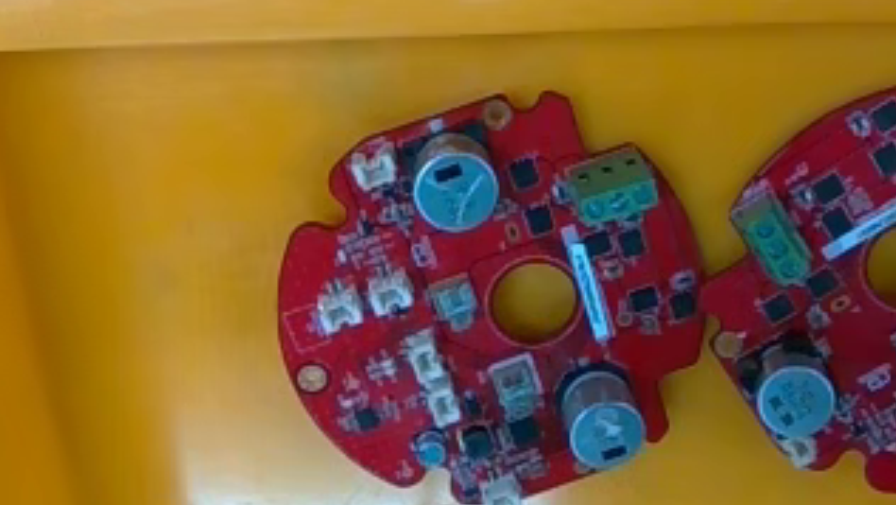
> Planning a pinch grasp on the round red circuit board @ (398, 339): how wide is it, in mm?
Around 90 mm, I'd say.
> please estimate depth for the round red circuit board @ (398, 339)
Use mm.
238 mm.
